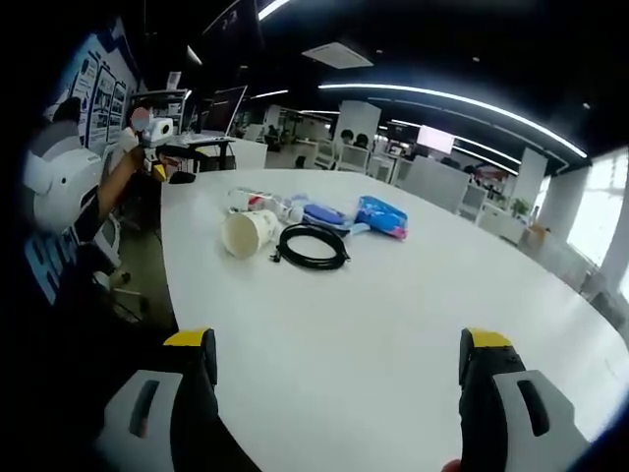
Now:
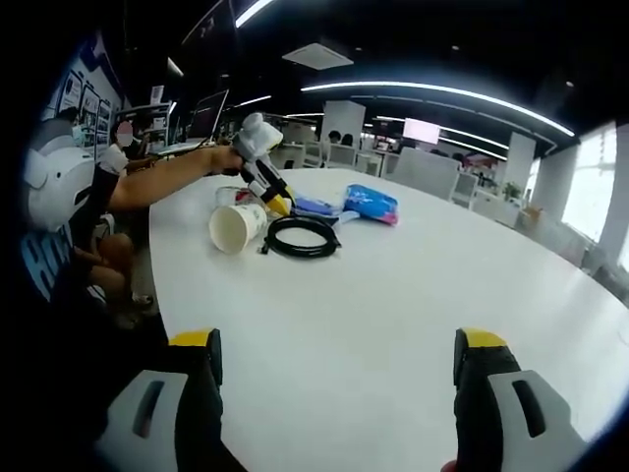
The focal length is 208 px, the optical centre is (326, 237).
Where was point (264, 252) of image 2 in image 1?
[276, 260]
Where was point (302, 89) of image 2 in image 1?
[319, 87]
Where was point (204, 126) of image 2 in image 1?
[221, 119]
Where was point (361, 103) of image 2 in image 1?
[377, 105]
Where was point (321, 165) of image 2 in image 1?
[333, 165]
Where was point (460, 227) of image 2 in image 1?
[465, 244]
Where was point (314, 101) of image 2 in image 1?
[330, 100]
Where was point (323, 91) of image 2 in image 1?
[341, 91]
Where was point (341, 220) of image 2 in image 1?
[352, 232]
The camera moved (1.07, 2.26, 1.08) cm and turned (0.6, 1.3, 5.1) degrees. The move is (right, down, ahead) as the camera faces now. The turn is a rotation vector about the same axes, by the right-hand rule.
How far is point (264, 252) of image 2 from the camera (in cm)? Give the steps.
Match in image 1: (276, 260)
Lens distortion: small
Corrected for the turn = (276, 260) rotated by (-0.6, -1.3, -5.1) degrees = (273, 267)
Parallax in y = 267 - 252 = 15 px
Pixels from centre = 267 - 237 = 30 px
Depth = (focal length * move down - pixels from centre * move ahead) / parallax = (208 * 2.26 - 30 * 1.08) / 15 = (470.08 - 32.4) / 15 = 437.68 / 15 = 29.2 cm
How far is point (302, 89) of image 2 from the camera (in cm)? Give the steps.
Match in image 1: (319, 87)
Lens distortion: too large to triangulate
Depth ~ 419.6 cm
